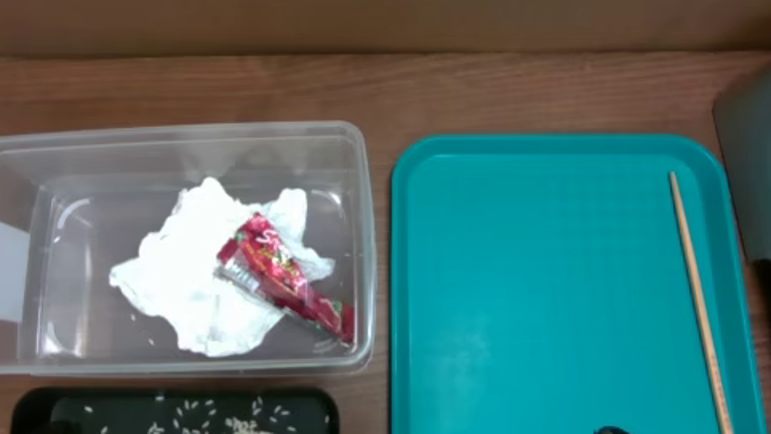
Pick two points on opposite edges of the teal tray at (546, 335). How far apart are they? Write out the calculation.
Actual span ≈ 30.4 cm
Opposite edges: (392, 342), (751, 342)
Apparent span = 751 - 392 = 359 px
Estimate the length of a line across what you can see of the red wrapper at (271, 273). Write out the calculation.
Actual span ≈ 11.9 cm
Opposite edges: (233, 235), (331, 333)
Apparent span = √((331 - 233)² + (333 - 235)²) = 139 px
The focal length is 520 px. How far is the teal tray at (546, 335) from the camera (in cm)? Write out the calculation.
Depth = focal length · actual span / apparent span = 520 · 30.4 / 359 = 44.0 cm
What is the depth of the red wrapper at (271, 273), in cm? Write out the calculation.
Depth = focal length · actual span / apparent span = 520 · 11.9 / 139 = 44.5 cm
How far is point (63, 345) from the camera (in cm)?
46.9
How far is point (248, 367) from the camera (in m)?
0.422
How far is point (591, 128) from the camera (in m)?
0.502
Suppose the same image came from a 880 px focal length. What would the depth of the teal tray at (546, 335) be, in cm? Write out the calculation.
Depth = focal length · actual span / apparent span = 880 · 30.4 / 359 = 74.5 cm
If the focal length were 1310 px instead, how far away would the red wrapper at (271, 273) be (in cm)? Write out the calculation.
Depth = focal length · actual span / apparent span = 1310 · 11.9 / 139 = 112.2 cm
